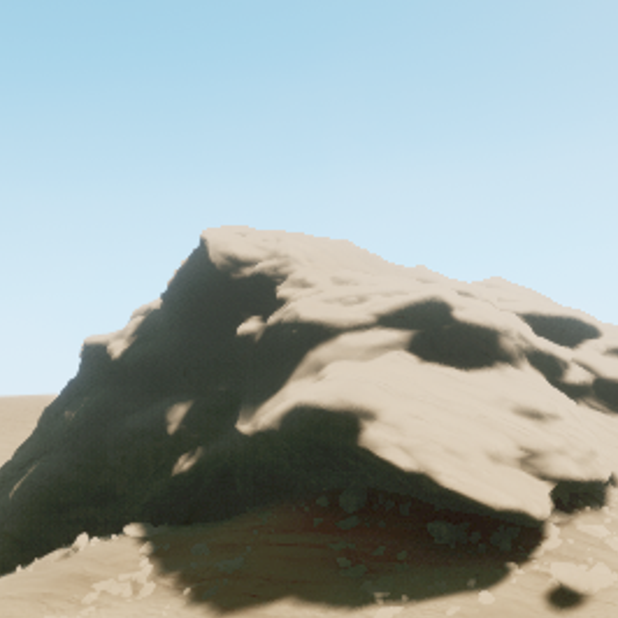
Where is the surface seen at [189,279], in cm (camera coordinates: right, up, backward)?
(-871, 226, -5500)

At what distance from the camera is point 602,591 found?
26094 mm

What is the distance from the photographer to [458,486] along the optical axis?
29.5 m

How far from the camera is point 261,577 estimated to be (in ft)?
101

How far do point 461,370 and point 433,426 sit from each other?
20.6ft

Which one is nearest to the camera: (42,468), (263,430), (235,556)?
(235,556)

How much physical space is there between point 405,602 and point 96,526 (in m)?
23.1

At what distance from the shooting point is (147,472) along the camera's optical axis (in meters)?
43.5

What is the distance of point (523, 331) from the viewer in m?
41.2

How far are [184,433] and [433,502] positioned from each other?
16.3 metres

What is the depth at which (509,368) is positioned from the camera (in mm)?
38864

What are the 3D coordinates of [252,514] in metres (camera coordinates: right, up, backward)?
(-2.65, -9.71, -36.70)

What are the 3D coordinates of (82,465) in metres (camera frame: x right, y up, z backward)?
(-13.75, -9.43, -46.93)

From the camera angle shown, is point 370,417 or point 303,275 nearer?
point 370,417

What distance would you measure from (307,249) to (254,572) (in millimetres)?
27761

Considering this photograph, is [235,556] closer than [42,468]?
Yes

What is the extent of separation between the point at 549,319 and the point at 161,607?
27.6 m

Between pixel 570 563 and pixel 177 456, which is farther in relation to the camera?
pixel 177 456

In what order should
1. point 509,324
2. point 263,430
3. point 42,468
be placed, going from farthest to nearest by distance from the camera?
point 42,468, point 509,324, point 263,430

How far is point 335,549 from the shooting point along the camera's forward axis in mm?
31437

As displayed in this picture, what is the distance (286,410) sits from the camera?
37.1 metres

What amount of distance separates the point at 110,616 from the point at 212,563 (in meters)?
4.51

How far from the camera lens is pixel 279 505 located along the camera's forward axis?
36206mm
